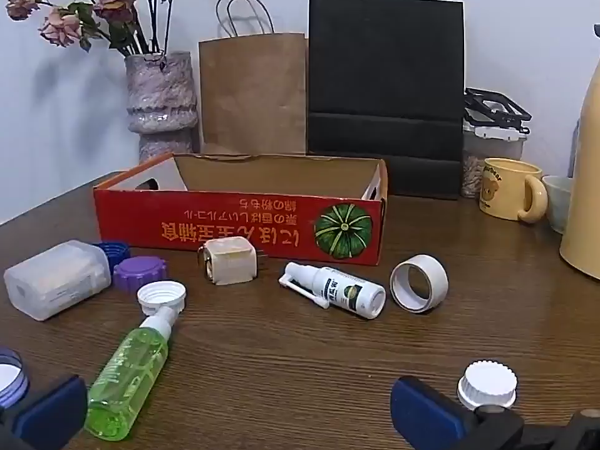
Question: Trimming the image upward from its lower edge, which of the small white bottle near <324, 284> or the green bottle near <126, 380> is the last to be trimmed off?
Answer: the small white bottle

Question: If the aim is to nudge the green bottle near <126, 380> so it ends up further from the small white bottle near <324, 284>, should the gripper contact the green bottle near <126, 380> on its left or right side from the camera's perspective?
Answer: right

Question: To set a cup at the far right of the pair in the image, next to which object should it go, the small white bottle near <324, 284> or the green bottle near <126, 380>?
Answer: the small white bottle

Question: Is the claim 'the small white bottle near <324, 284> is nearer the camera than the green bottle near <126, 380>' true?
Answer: no

